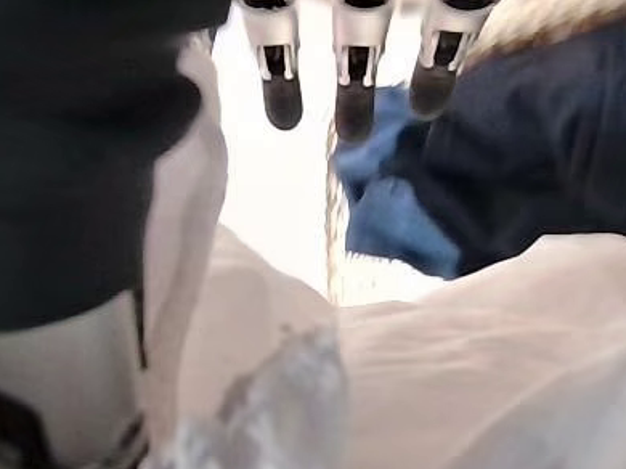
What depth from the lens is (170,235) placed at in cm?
10.3

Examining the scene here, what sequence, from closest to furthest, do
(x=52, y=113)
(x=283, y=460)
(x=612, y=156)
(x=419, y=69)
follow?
(x=52, y=113) → (x=283, y=460) → (x=419, y=69) → (x=612, y=156)

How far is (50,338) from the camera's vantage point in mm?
63

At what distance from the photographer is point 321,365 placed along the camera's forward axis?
4.74 inches

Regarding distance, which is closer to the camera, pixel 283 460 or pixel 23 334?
pixel 23 334

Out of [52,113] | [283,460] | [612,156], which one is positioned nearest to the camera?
[52,113]

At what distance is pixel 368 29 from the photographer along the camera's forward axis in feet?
0.456

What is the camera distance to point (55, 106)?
50mm

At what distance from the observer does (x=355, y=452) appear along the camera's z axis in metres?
0.128

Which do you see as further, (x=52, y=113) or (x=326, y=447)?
(x=326, y=447)

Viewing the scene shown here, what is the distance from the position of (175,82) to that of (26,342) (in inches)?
1.49

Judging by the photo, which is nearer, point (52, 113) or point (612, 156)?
point (52, 113)

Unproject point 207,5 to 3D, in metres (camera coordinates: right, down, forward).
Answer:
(-0.012, -0.026, 0.059)

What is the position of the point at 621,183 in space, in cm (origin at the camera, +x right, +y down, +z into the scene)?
(14.2, -2.3, 24.2)

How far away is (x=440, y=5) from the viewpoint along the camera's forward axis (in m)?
0.127

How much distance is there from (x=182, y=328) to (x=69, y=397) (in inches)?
1.58

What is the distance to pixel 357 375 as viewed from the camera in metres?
0.149

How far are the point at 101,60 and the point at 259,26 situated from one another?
3.45 inches

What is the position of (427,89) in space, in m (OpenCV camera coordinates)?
(0.035, -0.044, 0.158)

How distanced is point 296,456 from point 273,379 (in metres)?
0.017

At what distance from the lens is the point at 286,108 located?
0.506 ft

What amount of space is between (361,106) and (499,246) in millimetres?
171

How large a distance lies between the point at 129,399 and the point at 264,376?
0.134 feet
